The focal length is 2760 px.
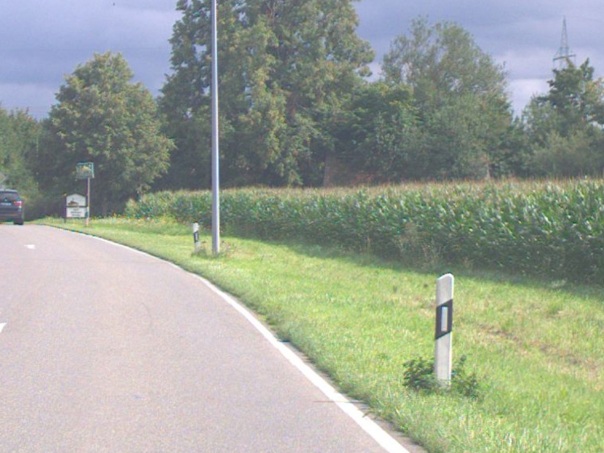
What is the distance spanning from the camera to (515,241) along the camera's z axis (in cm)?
5964

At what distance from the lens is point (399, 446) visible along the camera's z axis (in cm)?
1670

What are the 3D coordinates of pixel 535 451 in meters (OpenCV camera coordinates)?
(1.32, 1.27, 15.71)

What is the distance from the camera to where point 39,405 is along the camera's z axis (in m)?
19.9

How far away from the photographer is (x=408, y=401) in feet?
64.7

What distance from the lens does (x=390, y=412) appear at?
19545 mm

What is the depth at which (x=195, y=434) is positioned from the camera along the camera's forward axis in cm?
1767

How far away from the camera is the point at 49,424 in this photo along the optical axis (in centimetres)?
1845

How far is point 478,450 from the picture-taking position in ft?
51.9

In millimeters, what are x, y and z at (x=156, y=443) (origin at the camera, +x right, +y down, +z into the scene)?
(-892, 1318, 16858)

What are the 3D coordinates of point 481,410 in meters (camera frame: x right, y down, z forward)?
(1.18, 1.21, 18.34)

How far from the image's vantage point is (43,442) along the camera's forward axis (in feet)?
55.4
